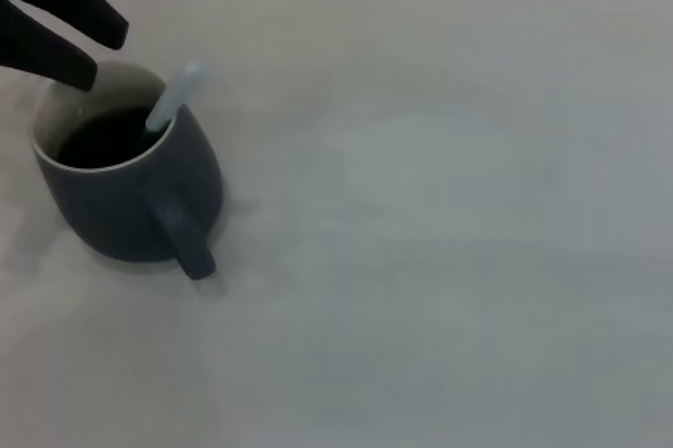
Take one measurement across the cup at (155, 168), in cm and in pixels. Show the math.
Physical span ~ 9.2 cm
Endpoints: (61, 209), (208, 146)
Span in the image = sqrt((208 - 61)**2 + (209 - 146)**2) = 160 px
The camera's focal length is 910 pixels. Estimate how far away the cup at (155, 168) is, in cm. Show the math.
Distance = focal length * physical span / span in the image = 910 * 9.2 / 160 = 52.3 cm
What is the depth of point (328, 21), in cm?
65.6
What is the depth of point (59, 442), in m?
0.501
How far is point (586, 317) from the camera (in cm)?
53.7
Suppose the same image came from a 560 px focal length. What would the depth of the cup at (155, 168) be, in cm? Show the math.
Distance = focal length * physical span / span in the image = 560 * 9.2 / 160 = 32.2 cm
